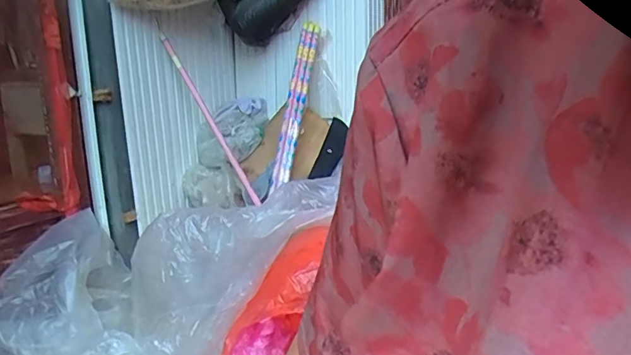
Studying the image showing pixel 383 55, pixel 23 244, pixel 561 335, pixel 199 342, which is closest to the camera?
pixel 561 335

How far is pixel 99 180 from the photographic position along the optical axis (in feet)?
4.009

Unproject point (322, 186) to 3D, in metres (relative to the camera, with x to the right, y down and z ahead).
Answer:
(0.016, 0.020, 1.059)

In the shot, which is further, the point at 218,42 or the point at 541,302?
the point at 218,42

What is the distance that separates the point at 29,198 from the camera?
3.551ft

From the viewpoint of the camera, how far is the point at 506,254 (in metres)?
0.156

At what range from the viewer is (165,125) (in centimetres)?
133.0

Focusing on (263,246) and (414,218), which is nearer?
(414,218)

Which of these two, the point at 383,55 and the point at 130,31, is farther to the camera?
the point at 130,31

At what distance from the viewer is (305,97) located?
4.478ft

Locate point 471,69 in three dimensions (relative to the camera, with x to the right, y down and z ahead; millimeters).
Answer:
(54, -37, 170)

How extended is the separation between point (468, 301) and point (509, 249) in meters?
0.025

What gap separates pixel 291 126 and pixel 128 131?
41.9 cm

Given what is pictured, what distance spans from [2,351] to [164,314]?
0.331m

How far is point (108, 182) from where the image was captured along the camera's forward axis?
3.996 ft

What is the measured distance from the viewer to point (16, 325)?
39.96 inches

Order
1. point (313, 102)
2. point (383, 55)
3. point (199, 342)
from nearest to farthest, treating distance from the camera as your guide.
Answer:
point (383, 55) → point (199, 342) → point (313, 102)

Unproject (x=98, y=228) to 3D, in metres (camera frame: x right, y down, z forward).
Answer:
(-0.539, 0.126, 1.224)

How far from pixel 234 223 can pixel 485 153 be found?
0.878 metres

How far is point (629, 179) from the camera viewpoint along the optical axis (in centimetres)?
13.9

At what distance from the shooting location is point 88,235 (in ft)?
3.884

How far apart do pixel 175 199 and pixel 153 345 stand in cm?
46.7

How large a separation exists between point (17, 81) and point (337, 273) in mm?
1439
